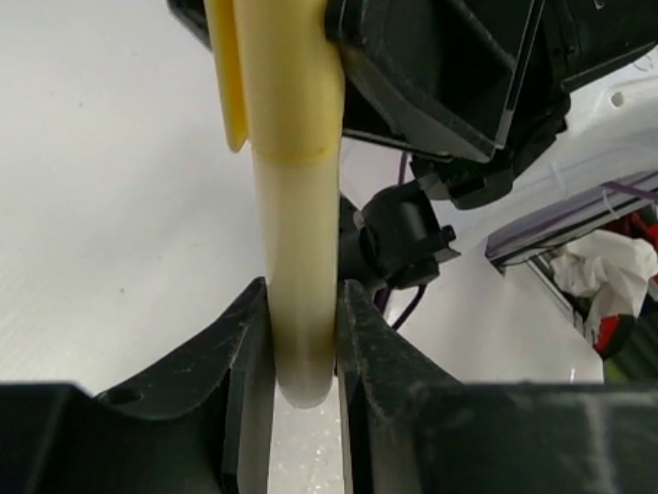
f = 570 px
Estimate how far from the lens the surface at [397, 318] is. 62.2 cm
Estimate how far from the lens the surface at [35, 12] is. 46.1 cm
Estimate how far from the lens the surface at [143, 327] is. 42.1 cm
